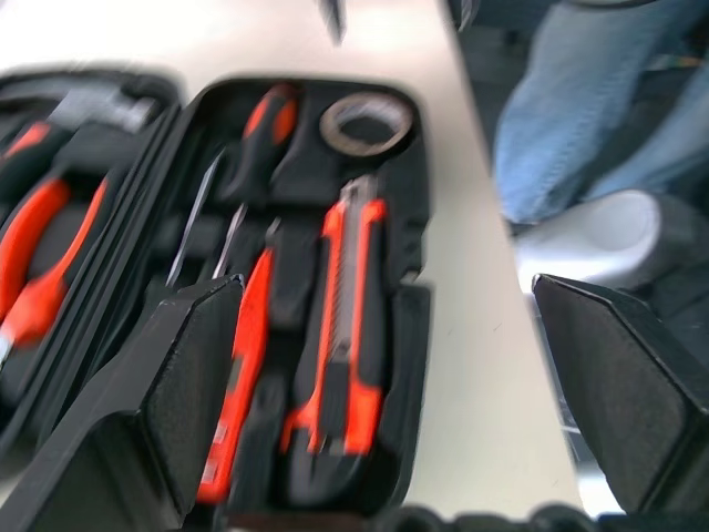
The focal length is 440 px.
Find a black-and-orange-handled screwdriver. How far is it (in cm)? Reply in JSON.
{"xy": [330, 427], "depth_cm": 16.7}
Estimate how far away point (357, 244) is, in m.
0.211
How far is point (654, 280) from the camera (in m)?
0.365
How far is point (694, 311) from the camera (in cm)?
33.7
